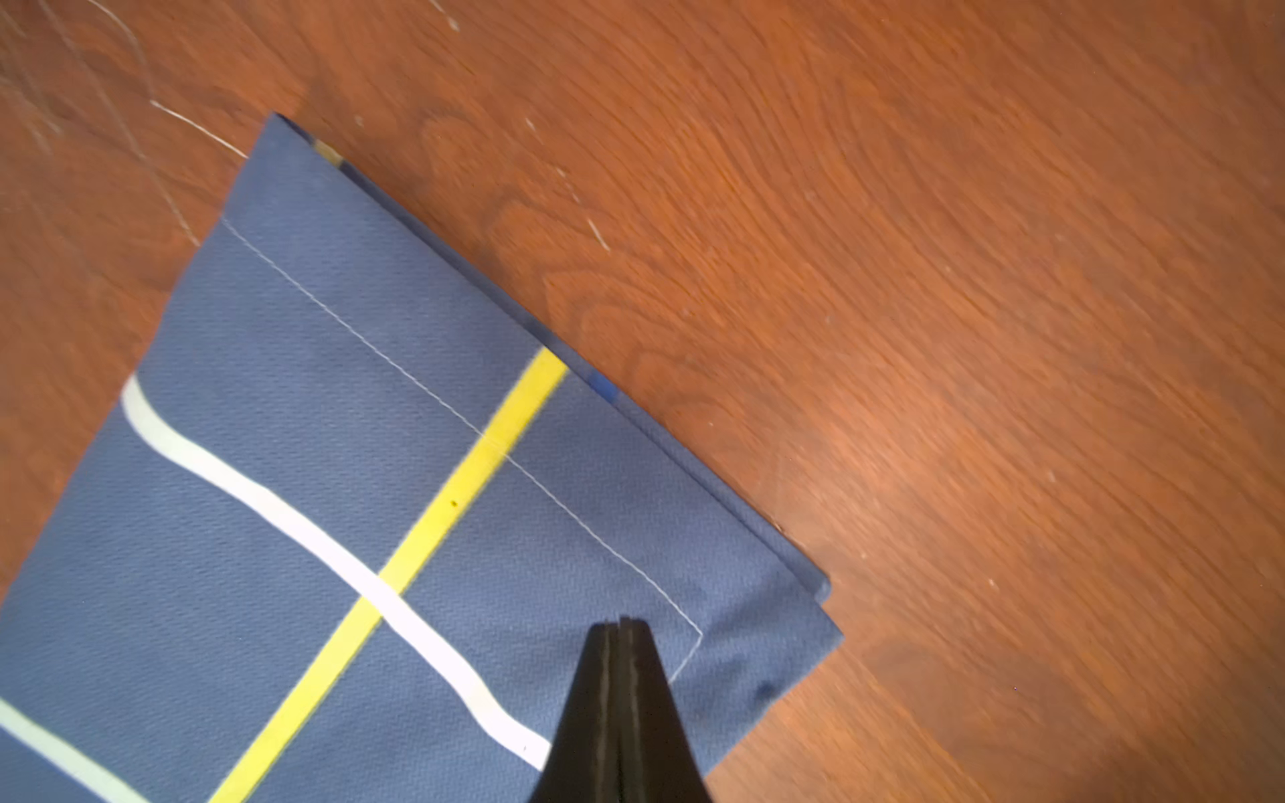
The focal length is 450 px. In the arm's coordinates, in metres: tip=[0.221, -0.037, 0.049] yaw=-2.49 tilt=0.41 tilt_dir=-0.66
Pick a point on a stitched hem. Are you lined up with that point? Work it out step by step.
Stitched hem: at (442, 403)
Going straight down, the gripper lands at: (643, 562)
Gap right in the image ≈ -0.064 m
Gap up in the image ≈ 0.045 m
Image right, in the arm's axes = (cos(yaw), sin(yaw)) = (cos(-2.49), sin(-2.49)) = (-0.795, -0.606)
Image up, in the arm's axes = (-sin(yaw), cos(yaw)) = (0.606, -0.795)
Move = gap right × image right + gap up × image up = -0.064 × (-0.795, -0.606) + 0.045 × (0.606, -0.795) = (0.078, 0.003) m
New position = tip + move = (0.221, -0.037) + (0.078, 0.003) = (0.299, -0.034) m
Length of the move = √(0.078² + 0.003²) = 0.078 m
Lined up (within 0.02 m)? 0.078 ≥ 0.02, so no
